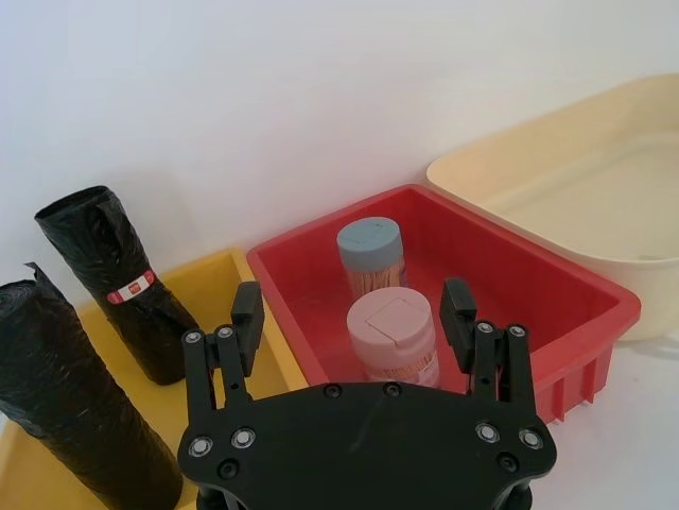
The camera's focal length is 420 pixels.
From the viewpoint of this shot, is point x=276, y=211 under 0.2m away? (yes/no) No
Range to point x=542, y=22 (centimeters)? It's roughly 44.2cm from the lens.
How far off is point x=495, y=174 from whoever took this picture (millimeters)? Point x=495, y=174 sits about 476mm away.
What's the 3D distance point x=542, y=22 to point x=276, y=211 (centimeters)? About 35.0cm.
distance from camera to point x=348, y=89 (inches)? 14.9in or so.
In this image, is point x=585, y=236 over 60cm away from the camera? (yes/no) No
